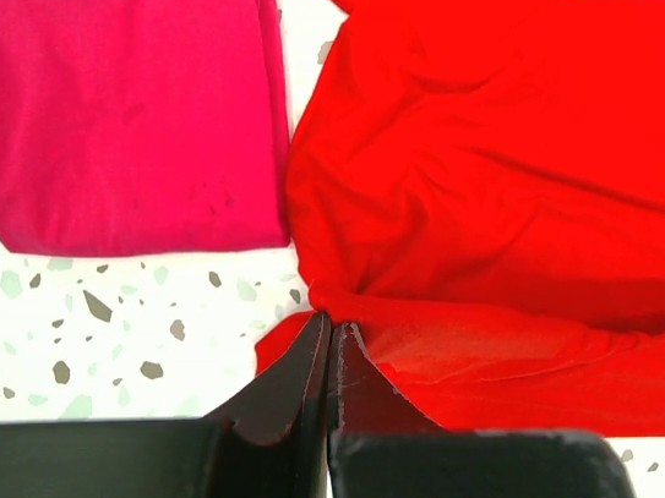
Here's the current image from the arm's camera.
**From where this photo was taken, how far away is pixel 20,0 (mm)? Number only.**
364

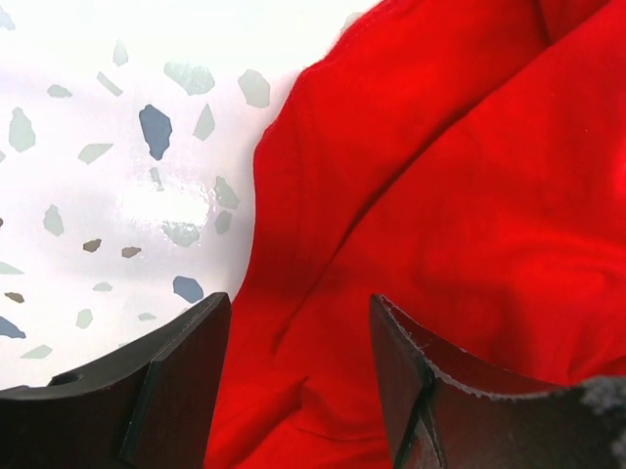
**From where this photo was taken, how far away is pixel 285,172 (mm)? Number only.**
152

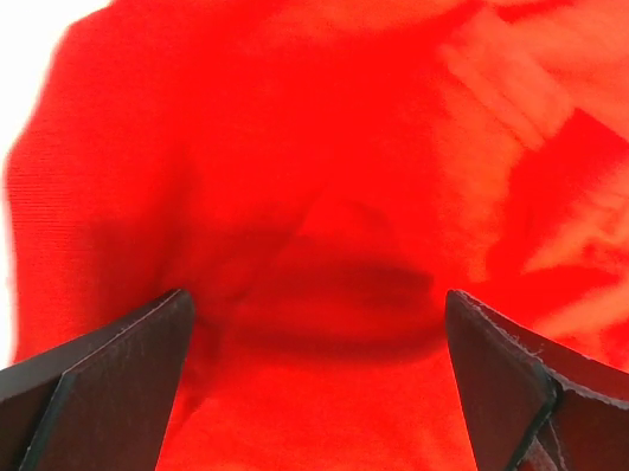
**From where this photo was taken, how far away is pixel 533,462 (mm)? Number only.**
82

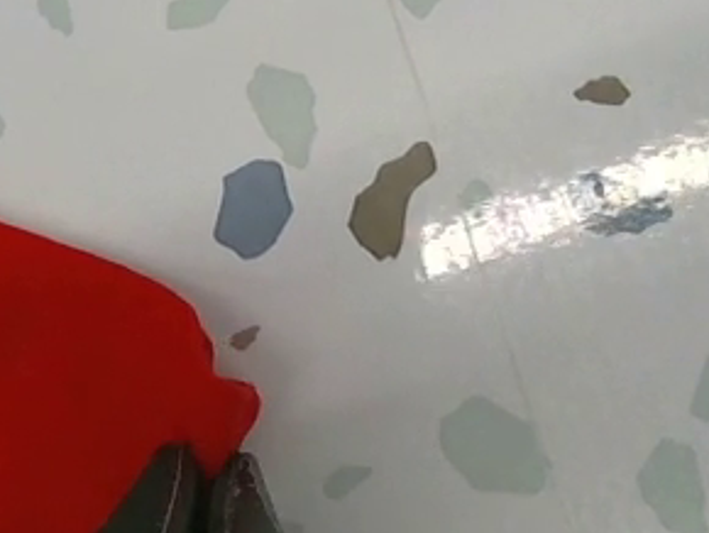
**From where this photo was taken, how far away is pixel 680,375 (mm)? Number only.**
153

